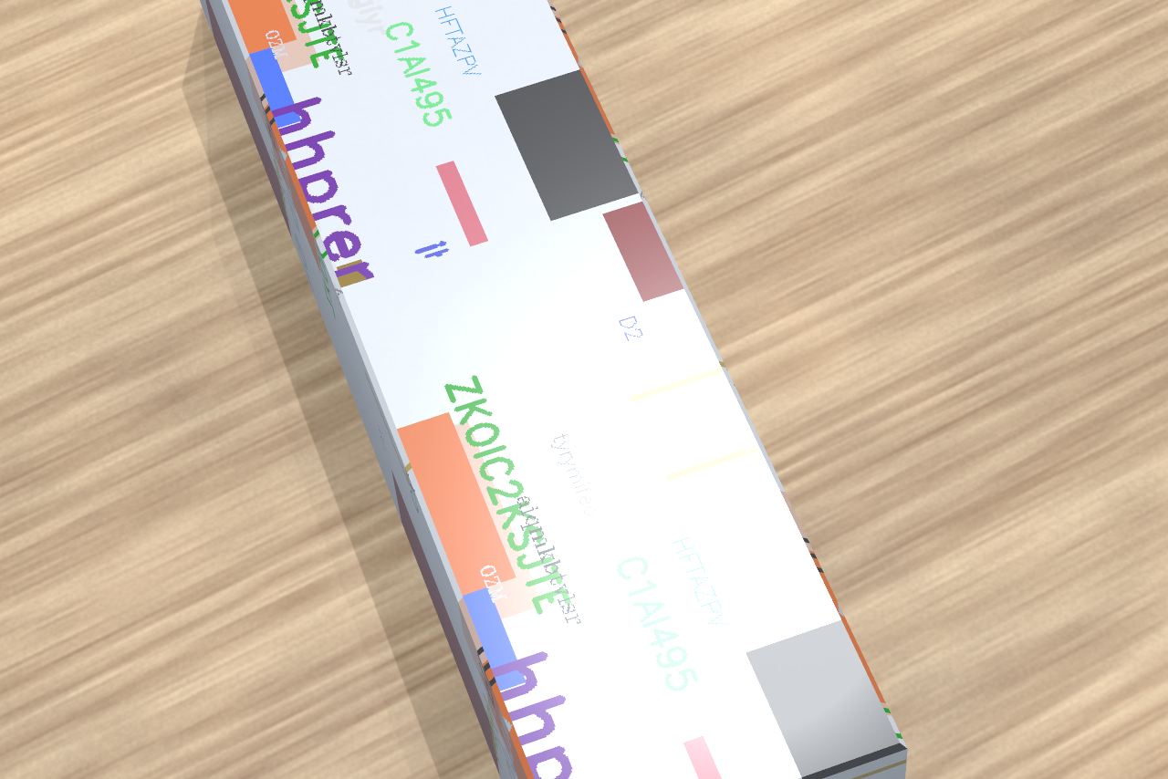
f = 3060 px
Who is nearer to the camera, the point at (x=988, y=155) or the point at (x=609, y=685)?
The point at (x=609, y=685)
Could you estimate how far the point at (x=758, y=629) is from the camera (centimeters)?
41.4 cm
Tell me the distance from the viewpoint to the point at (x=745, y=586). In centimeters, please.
41.8 cm
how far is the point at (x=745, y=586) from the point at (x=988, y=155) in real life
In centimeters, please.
11.6 cm
